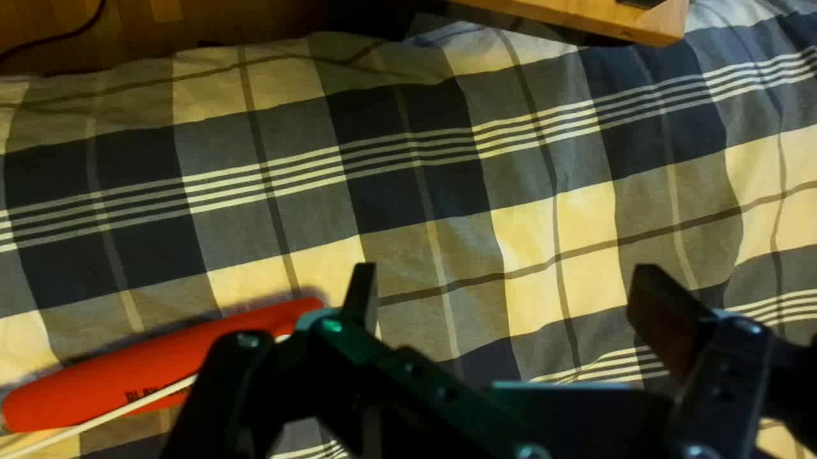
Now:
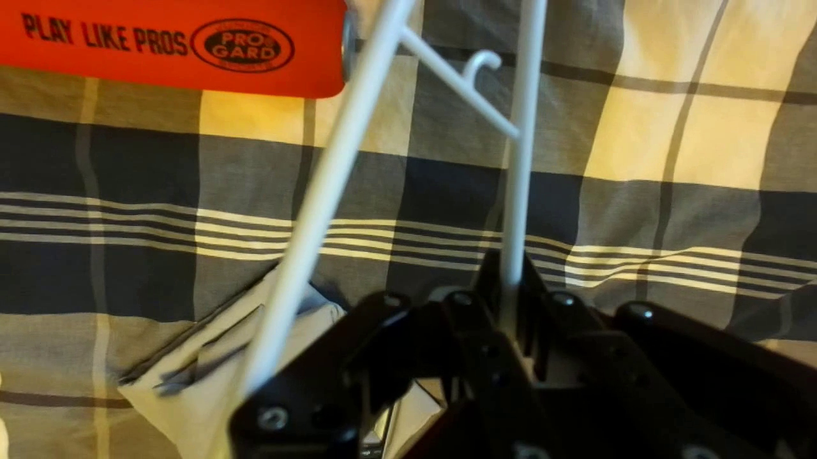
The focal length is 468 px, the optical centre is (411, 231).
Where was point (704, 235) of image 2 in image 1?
[604, 347]
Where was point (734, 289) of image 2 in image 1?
[640, 376]
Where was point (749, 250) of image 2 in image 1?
[638, 345]
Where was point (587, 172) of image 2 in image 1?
[511, 333]
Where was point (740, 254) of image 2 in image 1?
[634, 349]
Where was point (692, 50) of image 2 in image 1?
[546, 238]
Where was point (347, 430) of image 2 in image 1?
on the gripper
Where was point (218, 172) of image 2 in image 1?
hidden
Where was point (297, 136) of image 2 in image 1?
hidden
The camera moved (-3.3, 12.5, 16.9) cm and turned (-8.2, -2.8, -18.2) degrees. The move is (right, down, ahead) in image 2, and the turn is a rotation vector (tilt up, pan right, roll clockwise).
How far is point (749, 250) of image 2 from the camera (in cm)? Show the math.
Same point in image 1: (638, 345)
Lens distortion: small
Corrected for the turn = (638, 345) rotated by (8.2, 2.8, 18.2) degrees = (622, 346)
Shift in x = 622 − 749 = -127 px
Pixels from centre = 622 − 411 = 211 px
Depth = (focal length × move right − pixels from centre × move ahead) / shift = (468 × (-3.3) − 211 × 16.9) / (-127) = (-1544.4 − 3565.9) / (-127) = -5110.3 / (-127) = 40.2 cm
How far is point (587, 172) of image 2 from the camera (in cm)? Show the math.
Same point in image 1: (511, 333)
Lens distortion: small
Corrected for the turn = (511, 333) rotated by (8.2, 2.8, 18.2) degrees = (506, 295)
Shift in y = 295 − 172 = 123 px
Pixels from centre = 295 − 231 = 64 px
Depth = (focal length × move down − pixels from centre × move ahead) / shift = (468 × 12.5 − 64 × 16.9) / 123 = (5850 − 1081.6) / 123 = 4768.4 / 123 = 38.8 cm
